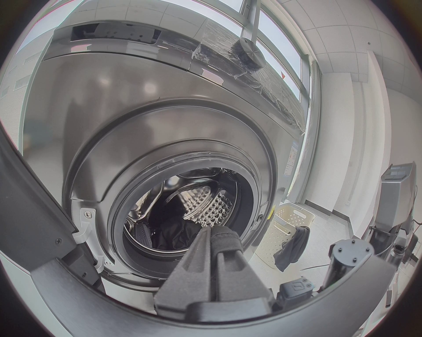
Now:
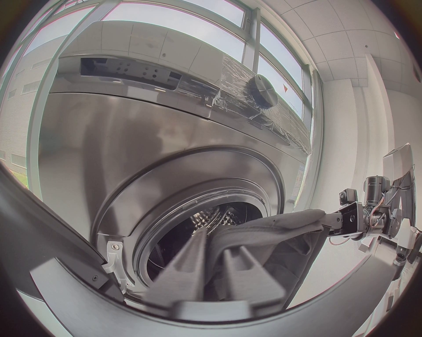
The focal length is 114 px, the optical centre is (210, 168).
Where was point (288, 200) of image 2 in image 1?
[281, 178]
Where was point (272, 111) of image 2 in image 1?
[261, 75]
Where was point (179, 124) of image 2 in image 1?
[156, 74]
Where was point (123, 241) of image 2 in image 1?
[97, 208]
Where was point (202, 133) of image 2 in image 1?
[180, 84]
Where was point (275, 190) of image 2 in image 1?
[265, 162]
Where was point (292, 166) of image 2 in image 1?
[285, 140]
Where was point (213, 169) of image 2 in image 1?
[194, 125]
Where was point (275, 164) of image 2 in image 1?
[265, 132]
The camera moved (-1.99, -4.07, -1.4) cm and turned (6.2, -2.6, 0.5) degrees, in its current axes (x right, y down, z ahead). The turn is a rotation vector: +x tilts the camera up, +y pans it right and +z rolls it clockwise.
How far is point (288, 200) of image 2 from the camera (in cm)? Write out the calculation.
Same point in image 1: (281, 178)
Lens distortion: too large to triangulate
Depth by eye: about 29.8 cm
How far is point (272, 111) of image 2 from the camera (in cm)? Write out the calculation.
Same point in image 1: (261, 75)
Lens distortion: too large to triangulate
Depth by eye: about 18.0 cm
